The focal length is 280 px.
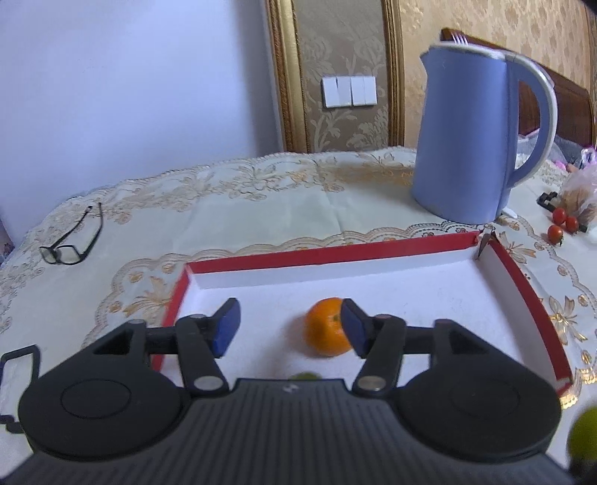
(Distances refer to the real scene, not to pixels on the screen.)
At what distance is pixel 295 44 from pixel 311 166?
1.312ft

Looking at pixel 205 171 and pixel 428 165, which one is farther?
pixel 205 171

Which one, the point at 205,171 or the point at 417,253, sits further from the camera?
the point at 205,171

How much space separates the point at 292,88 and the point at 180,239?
0.544 meters

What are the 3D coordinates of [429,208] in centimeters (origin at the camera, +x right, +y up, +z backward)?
(19.2, 3.8, -34.8)

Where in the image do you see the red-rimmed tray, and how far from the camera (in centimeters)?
[335,257], 25.7 centimeters

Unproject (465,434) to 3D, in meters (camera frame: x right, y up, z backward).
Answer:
(0.037, -0.041, -0.038)

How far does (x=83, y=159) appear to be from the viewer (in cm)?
71.2

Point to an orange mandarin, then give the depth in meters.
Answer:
[326,327], 0.188 meters

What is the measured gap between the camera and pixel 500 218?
318 mm

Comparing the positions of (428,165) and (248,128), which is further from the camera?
(248,128)

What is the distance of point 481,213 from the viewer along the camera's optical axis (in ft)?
0.998

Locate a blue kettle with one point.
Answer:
[470, 137]

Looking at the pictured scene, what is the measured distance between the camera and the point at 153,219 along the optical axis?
405 mm

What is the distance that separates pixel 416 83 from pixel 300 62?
430 millimetres

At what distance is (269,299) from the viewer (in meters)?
0.252

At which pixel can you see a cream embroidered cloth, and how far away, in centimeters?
(243,208), 39.9 centimeters

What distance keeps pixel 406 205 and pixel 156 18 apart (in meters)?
0.829

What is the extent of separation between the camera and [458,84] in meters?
0.243

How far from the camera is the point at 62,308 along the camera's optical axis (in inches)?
10.12

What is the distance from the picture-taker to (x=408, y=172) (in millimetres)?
453
